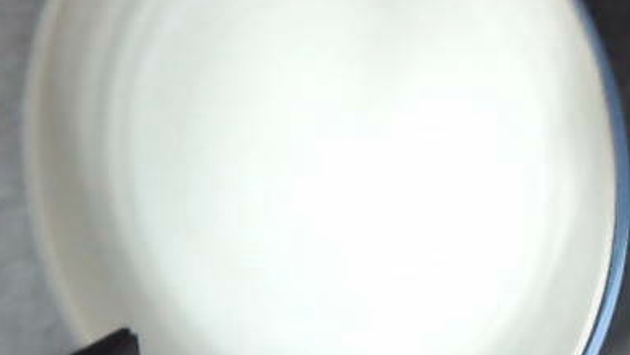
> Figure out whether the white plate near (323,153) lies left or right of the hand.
Left
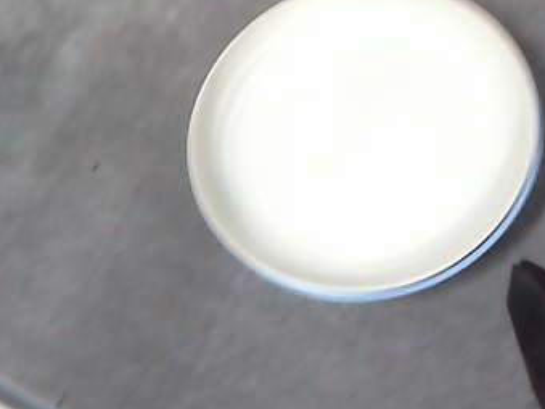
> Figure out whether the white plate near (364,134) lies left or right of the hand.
Right
